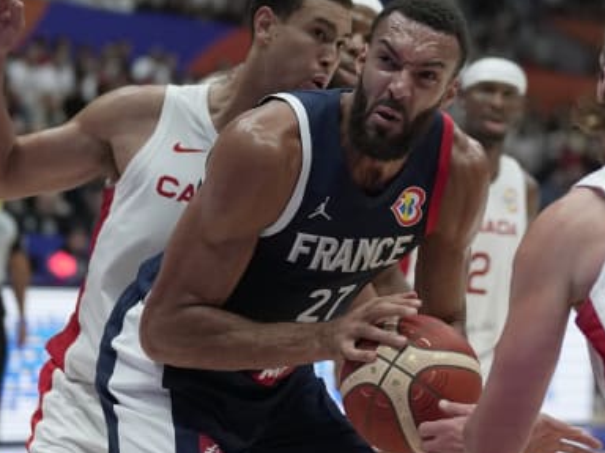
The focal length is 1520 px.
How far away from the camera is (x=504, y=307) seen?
260 inches

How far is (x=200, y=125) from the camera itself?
13.3 feet

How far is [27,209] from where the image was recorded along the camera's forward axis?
46.0 ft

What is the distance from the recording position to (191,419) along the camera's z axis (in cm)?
355

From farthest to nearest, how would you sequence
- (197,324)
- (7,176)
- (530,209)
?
(530,209) → (7,176) → (197,324)

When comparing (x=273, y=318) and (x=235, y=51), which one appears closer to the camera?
(x=273, y=318)

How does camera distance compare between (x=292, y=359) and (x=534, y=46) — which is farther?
(x=534, y=46)

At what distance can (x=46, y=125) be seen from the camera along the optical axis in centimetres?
1540

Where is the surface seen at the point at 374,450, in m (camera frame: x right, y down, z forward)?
(0.18, 0.57, 3.81)

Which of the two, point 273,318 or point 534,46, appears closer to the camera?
point 273,318

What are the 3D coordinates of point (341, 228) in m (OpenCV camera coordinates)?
(0.09, 0.01, 3.47)

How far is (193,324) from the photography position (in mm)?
3351

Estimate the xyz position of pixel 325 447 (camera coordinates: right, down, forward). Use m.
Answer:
(0.06, 0.55, 3.75)

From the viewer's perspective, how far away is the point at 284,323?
3469mm

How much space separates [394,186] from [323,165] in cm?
22

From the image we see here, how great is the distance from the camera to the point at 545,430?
127 inches

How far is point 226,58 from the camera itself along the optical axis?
18549mm

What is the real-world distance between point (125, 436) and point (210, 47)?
15.1m

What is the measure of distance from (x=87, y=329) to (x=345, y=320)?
981 mm

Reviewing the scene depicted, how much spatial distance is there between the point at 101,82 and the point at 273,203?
1256cm

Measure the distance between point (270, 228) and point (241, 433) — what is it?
56 cm

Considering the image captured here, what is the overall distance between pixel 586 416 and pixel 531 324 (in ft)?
36.9

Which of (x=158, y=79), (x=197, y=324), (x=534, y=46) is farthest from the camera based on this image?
(x=534, y=46)
